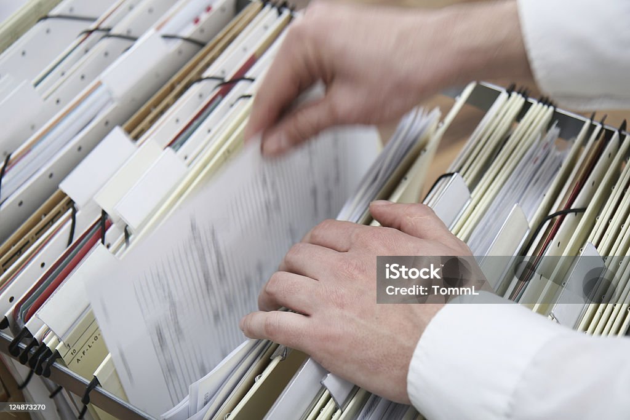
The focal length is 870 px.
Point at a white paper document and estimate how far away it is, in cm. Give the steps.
Pixel: (216, 264)
Endpoints: (115, 367), (352, 128)
Size in pixels = sqrt((352 - 115)^2 + (367 - 128)^2) = 337 px
Actual size ≈ 25.0 cm
Distance from the camera = focal length * actual size / size in pixels = 870 * 25.0 / 337 = 64.5 cm
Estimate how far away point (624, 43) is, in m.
0.589
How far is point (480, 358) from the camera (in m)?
0.529
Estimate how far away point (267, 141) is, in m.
0.648
